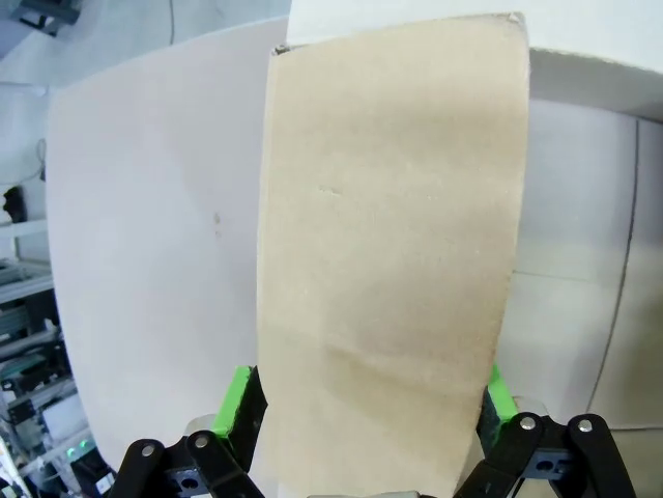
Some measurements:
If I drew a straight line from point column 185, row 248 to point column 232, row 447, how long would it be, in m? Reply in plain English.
That's roughly 0.264 metres.
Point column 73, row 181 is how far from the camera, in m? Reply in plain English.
0.384 metres from the camera.
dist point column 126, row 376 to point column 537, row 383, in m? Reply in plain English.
Roughly 0.447 metres in a straight line.
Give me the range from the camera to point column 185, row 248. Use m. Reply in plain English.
Approximately 0.333 metres.
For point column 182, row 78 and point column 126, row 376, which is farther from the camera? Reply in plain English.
Probably point column 126, row 376.
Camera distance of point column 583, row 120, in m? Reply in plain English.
Looks like 0.208 metres.
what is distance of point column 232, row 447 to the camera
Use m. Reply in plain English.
Maybe 0.101 metres.
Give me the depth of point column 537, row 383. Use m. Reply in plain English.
Estimated at 0.247 metres.
